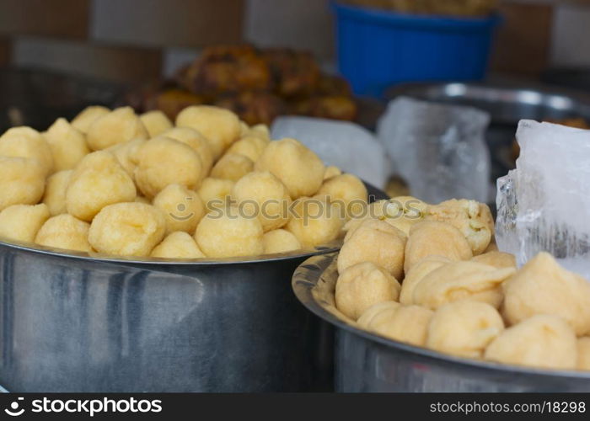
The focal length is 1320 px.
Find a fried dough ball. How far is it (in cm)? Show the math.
Pixel: (461, 285)
Edge pixels: (414, 290), (515, 271)
Apparent span = √((515 − 414)² + (290 − 271)²) = 103 px
Real span ≈ 6.1 cm
Depth = focal length × real span / apparent span = 1320 × 6.1 / 103 = 78.2 cm
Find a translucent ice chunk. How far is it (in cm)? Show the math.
Pixel: (339, 146)
Edge pixels: (276, 119), (390, 169)
Apparent span = √((390 − 276)² + (169 − 119)²) = 124 px
Real span ≈ 12.2 cm
Depth = focal length × real span / apparent span = 1320 × 12.2 / 124 = 129.9 cm
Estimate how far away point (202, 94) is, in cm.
142.9
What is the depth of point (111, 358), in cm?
86.4
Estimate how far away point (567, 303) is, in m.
0.77
